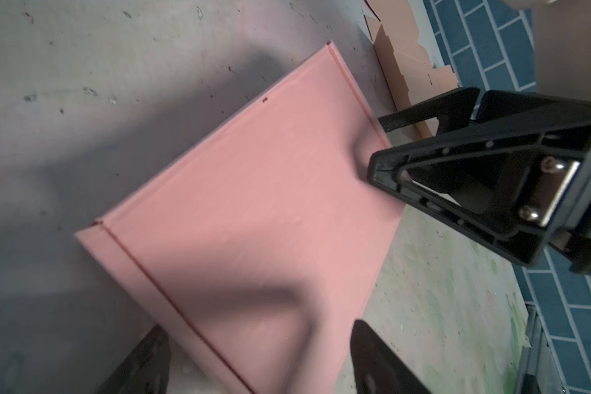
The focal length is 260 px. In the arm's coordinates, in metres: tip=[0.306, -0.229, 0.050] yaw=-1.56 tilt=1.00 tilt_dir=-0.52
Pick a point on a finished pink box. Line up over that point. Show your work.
Finished pink box: pixel (246, 245)
Spot straight below the gripper: (256, 334)
Error right in the image: about -0.009 m
Error up in the image: about 0.028 m
Image right, in the arm's axes = (cos(yaw), sin(yaw)) = (cos(-1.56), sin(-1.56)) = (0.011, -1.000)
Image up, in the arm's axes = (-sin(yaw), cos(yaw)) = (1.000, 0.011)
Move = error right * image right + error up * image up = -0.009 * (0.011, -1.000) + 0.028 * (1.000, 0.011) = (0.028, 0.009) m
Target = tip + move = (0.306, -0.229) + (0.028, 0.009) = (0.334, -0.220) m
Length of the move = sqrt(0.028^2 + 0.009^2) = 0.029 m
Already lined up (within 0.02 m)? 0.029 >= 0.02, so no
